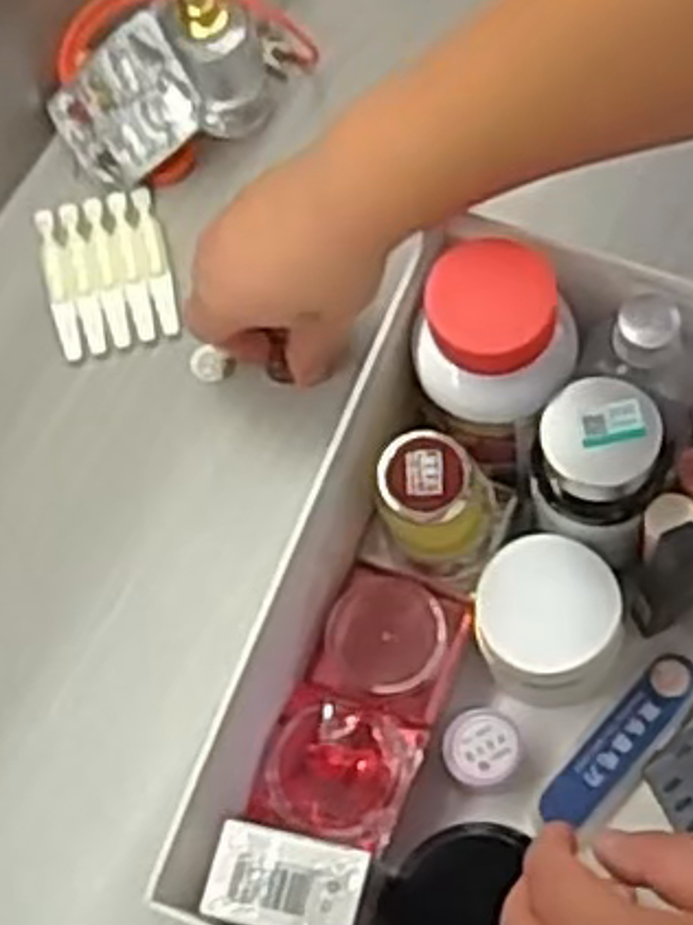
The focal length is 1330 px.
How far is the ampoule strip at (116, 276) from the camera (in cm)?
64.6
